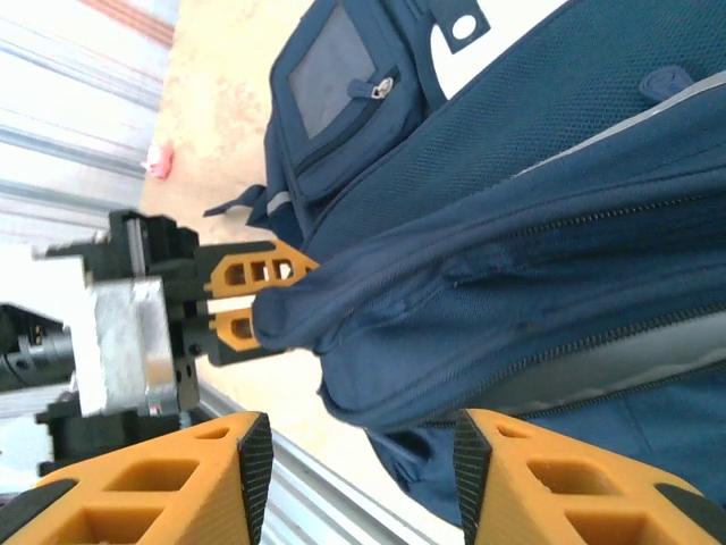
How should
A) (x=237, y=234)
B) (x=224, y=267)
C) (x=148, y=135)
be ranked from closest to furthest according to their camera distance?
1. (x=224, y=267)
2. (x=237, y=234)
3. (x=148, y=135)

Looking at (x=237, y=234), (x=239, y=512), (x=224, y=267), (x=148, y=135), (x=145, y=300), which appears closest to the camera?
(x=239, y=512)

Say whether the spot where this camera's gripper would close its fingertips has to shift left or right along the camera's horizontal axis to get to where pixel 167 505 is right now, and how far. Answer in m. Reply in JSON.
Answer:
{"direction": "left", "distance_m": 0.026}

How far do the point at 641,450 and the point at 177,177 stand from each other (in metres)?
0.611

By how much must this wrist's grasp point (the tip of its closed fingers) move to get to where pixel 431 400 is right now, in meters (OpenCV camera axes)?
(0.024, 0.011, 0.061)

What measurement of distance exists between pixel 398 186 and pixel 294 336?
123 millimetres

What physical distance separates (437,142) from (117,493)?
0.227 meters

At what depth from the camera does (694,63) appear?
0.176 metres

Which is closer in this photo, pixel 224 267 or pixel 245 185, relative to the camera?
pixel 224 267

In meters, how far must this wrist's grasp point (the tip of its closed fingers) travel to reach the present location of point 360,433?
0.301

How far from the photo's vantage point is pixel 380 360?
0.167 metres

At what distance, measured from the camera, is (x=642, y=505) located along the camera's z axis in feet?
0.189

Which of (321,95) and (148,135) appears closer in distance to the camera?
(321,95)

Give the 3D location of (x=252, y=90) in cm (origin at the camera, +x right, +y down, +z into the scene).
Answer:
(-12.8, -21.2, 52.7)

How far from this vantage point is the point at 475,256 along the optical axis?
15.0 centimetres

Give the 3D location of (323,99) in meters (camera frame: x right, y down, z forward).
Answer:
(-0.029, -0.134, 0.351)

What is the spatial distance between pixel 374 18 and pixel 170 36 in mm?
537

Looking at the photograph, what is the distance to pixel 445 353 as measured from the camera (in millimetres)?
154

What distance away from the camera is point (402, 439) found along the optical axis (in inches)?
8.21

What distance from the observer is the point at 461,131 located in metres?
0.240

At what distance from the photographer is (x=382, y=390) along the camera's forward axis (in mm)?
164

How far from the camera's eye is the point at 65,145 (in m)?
0.648

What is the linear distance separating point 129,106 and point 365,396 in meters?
0.711

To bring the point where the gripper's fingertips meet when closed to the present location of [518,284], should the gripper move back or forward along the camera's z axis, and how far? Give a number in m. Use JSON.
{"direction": "forward", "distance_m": 0.056}

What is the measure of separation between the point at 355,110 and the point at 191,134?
36.9 centimetres

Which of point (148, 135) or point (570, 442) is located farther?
point (148, 135)

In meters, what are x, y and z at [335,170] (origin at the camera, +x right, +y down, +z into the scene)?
(-0.019, -0.074, 0.335)
